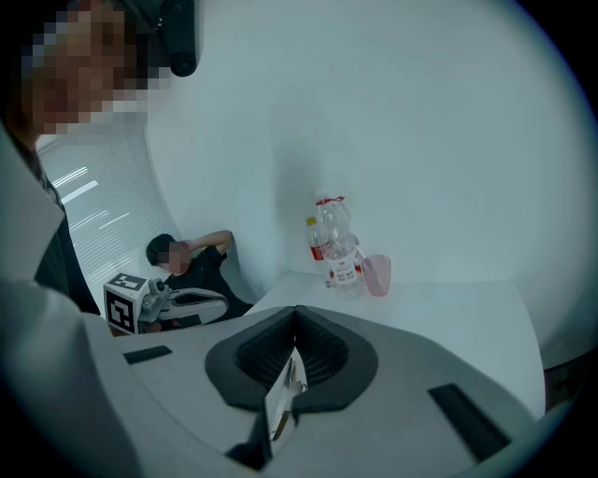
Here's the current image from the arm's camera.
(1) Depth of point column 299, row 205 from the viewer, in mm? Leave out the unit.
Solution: 445
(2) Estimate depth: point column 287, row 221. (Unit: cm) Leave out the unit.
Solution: 51.0
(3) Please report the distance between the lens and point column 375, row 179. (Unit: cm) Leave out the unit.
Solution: 28.0
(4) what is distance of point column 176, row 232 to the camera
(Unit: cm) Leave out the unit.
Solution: 96.6
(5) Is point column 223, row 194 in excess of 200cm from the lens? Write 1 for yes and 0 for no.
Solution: 0
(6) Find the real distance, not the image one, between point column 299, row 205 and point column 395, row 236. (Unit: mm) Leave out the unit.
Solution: 290
